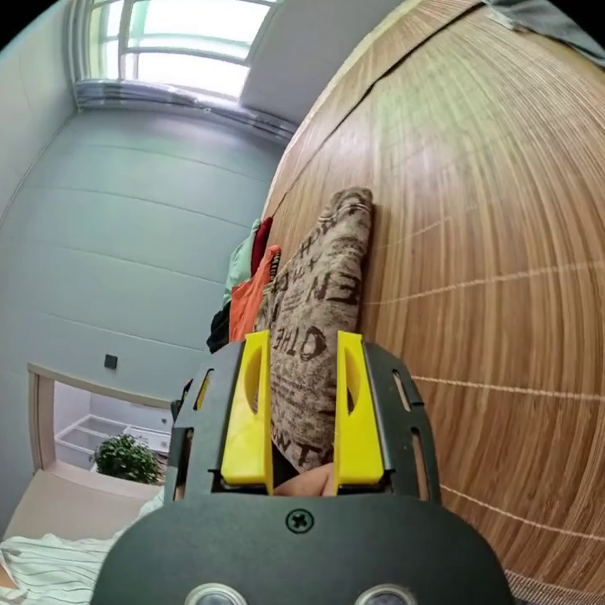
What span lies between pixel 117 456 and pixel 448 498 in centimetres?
307.2

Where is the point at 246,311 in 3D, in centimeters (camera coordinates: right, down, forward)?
(-19.8, 2.7, 80.4)

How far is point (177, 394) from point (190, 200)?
160.0 centimetres

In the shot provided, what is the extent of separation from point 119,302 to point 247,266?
127.8cm

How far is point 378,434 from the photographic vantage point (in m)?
0.064

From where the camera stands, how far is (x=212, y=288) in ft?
5.920

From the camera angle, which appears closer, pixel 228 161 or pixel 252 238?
pixel 252 238

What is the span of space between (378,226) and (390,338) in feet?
0.508

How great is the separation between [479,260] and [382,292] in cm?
11.2

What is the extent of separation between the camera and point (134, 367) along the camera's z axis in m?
1.477

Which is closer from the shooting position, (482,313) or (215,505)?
(215,505)

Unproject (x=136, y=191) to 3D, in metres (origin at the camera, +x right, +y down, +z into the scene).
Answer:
(-1.395, -1.006, 1.629)

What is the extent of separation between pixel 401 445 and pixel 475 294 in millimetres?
141

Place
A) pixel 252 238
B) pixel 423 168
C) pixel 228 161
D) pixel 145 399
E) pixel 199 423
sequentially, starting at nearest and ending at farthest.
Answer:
1. pixel 199 423
2. pixel 423 168
3. pixel 252 238
4. pixel 145 399
5. pixel 228 161

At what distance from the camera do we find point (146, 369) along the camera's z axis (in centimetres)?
151.3

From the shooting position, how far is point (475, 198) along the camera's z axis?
16.3 centimetres

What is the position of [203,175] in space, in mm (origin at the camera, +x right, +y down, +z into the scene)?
(-879, -1177, 1886)

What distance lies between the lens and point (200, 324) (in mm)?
1731

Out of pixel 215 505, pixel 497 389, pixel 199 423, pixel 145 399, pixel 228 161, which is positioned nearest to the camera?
pixel 215 505

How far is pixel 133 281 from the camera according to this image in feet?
5.111

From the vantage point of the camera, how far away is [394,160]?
302mm

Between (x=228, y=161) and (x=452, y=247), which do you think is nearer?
(x=452, y=247)

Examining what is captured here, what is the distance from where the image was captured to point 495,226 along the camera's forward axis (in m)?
0.141
